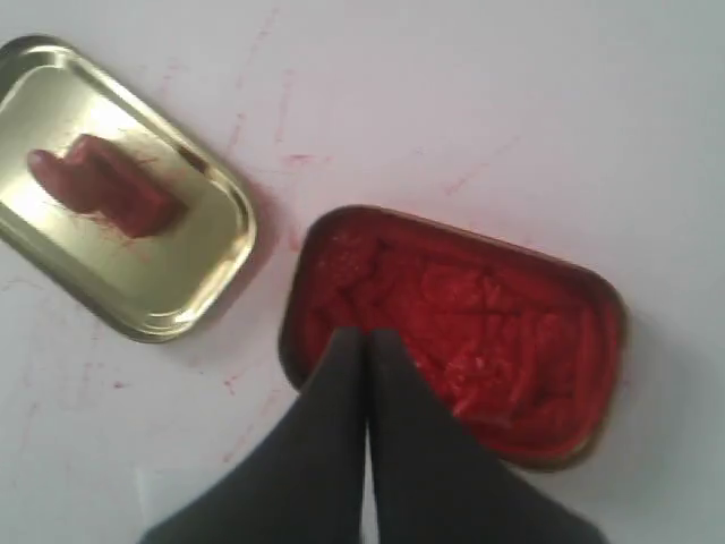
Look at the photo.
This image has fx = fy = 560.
the shallow gold tin lid at (152, 286) offset left or right ... 91 mm to the left
